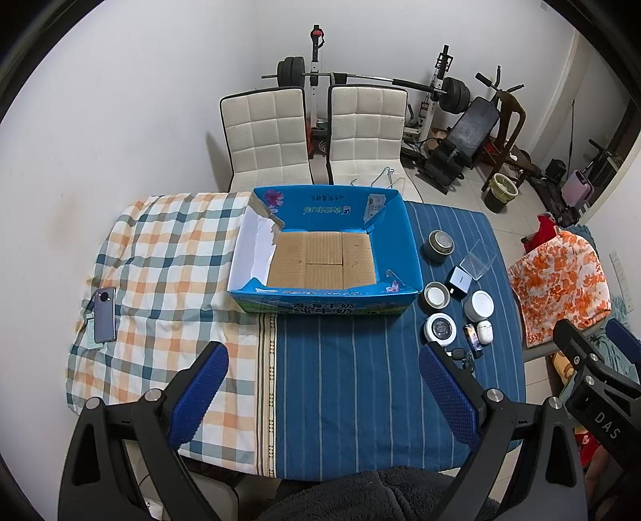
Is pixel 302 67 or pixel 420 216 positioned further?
pixel 302 67

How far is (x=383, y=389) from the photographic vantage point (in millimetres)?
424

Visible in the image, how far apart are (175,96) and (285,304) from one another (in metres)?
0.988

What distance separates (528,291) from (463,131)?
1375 mm

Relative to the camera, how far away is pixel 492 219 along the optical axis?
62.83 inches

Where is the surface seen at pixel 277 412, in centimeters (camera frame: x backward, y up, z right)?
(-40.1, -26.3, -8.3)

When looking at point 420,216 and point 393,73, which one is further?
point 393,73

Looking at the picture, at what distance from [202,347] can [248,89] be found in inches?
70.88

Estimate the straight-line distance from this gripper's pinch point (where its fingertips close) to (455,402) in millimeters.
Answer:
78

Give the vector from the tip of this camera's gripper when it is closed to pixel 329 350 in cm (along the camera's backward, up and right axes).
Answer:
(-33.0, -11.7, 1.4)

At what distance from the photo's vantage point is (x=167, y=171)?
802 mm

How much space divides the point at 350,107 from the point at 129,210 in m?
1.014

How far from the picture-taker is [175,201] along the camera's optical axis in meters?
0.626

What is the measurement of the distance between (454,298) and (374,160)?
95.4 centimetres

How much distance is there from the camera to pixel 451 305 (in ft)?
1.657

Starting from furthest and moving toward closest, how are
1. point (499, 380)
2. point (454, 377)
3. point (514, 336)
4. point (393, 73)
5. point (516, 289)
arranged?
point (393, 73) → point (516, 289) → point (514, 336) → point (499, 380) → point (454, 377)

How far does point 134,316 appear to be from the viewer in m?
0.468

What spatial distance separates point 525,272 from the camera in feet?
2.464

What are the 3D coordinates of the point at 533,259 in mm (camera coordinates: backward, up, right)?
(-708, 51, 843)

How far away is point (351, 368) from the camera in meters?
0.444

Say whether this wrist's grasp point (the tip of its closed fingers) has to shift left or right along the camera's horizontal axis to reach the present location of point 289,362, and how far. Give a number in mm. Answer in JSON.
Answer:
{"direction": "left", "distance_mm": 63}

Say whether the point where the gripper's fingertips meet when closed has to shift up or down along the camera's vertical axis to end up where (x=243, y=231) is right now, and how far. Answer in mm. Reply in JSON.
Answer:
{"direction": "up", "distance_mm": 116}

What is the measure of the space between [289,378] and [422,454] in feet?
1.030

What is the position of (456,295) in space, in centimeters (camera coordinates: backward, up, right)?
(-51.6, -5.5, 31.8)

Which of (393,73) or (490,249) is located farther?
(393,73)

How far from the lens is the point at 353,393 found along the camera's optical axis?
421 mm

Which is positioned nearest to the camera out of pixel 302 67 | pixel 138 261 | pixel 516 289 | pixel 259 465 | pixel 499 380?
pixel 259 465
